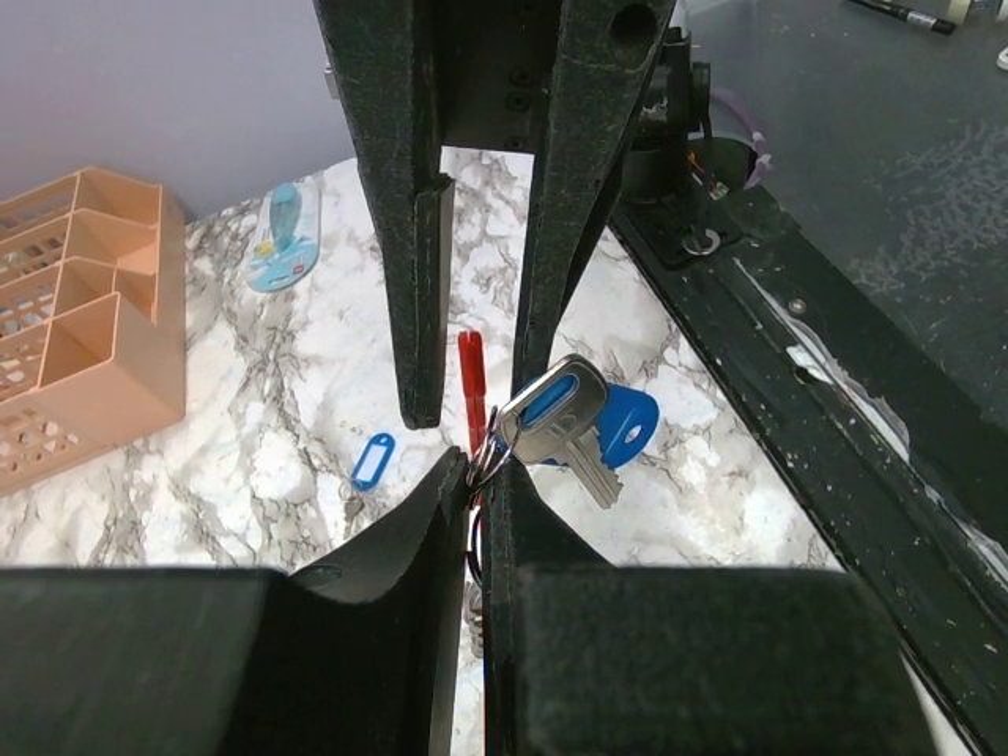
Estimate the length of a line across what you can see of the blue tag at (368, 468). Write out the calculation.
True span ≈ 4.7 cm
Edge pixels: (359, 488), (387, 433)
Span in the image = √((387 - 359)² + (488 - 433)²) = 62 px
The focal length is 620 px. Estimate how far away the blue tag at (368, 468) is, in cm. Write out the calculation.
Depth = focal length × true span / span in the image = 620 × 4.7 / 62 = 47.0 cm
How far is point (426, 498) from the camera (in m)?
0.108
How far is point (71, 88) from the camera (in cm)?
61.6
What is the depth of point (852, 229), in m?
0.491
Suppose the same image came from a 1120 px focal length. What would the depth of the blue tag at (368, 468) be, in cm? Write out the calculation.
Depth = focal length × true span / span in the image = 1120 × 4.7 / 62 = 84.9 cm
